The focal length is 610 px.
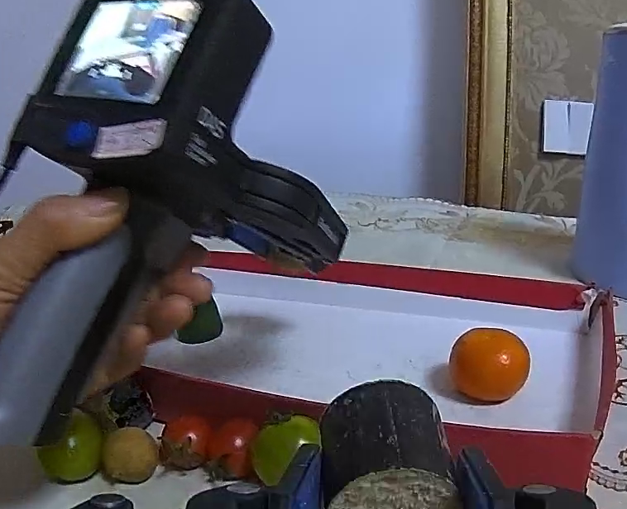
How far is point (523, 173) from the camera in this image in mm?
1000

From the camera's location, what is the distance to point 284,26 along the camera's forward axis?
111.2 cm

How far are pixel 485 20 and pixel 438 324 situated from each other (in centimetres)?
70.4

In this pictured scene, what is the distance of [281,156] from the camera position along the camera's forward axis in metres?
1.175

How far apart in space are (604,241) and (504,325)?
0.146 m

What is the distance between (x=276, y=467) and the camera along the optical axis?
244 millimetres

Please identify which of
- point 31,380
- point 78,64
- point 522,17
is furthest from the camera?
point 522,17

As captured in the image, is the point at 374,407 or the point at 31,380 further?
the point at 31,380

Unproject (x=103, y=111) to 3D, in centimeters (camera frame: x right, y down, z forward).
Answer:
(-7.3, -5.0, 20.2)

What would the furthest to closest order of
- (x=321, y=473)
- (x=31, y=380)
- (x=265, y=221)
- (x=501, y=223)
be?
(x=501, y=223) → (x=265, y=221) → (x=31, y=380) → (x=321, y=473)

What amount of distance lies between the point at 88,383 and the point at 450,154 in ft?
3.263

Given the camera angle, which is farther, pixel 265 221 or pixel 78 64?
pixel 265 221

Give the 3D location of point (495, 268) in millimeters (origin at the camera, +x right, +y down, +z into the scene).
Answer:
(164, 11, 544)

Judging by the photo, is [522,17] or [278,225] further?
[522,17]

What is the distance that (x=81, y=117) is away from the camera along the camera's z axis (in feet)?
0.670

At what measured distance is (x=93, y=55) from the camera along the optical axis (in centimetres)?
21.5

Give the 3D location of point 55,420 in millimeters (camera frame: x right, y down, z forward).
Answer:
(-88, 53, 190)

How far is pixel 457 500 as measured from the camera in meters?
0.115

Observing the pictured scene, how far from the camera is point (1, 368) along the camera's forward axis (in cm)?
18.3

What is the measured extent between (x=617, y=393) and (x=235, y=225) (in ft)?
0.765

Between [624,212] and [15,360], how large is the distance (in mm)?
448

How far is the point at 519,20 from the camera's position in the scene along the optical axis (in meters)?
0.939

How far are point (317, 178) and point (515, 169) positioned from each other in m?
0.372
